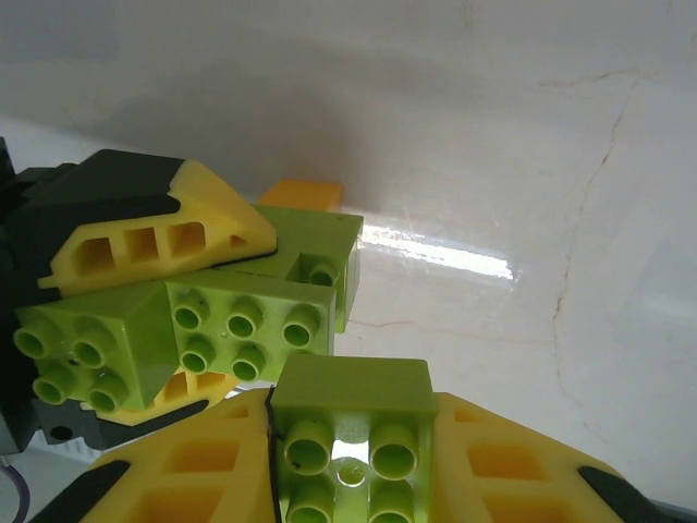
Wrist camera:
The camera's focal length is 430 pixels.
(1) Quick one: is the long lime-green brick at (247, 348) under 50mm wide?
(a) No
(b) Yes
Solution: (b) Yes
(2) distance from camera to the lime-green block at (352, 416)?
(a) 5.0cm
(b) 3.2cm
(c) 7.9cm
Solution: (c) 7.9cm
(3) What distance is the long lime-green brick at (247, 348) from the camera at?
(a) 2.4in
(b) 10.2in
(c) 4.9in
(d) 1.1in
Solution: (c) 4.9in
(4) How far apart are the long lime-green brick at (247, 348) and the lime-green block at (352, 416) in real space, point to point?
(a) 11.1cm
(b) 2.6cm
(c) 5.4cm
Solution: (c) 5.4cm
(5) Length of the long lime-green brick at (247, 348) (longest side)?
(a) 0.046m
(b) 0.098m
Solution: (a) 0.046m
